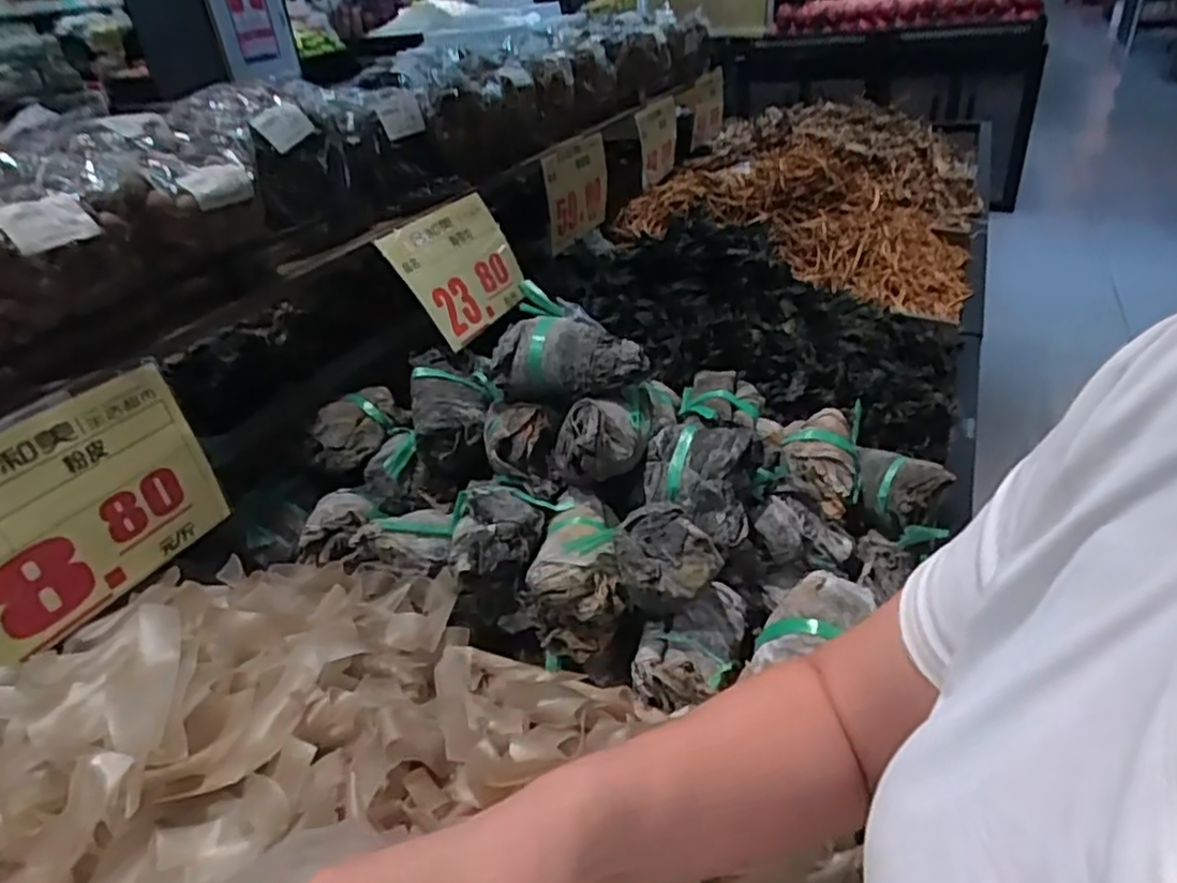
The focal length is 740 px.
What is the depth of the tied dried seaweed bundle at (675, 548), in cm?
57.9
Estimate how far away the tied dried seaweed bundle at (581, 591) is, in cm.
62.4
